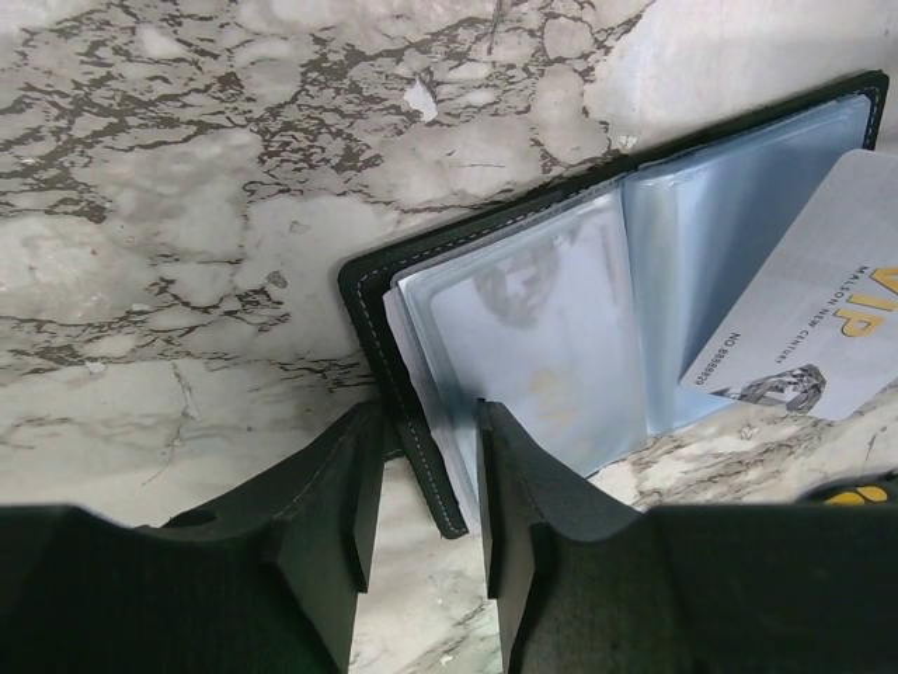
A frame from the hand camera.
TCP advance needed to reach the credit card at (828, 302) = 1.9 cm
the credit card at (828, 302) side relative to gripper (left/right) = right
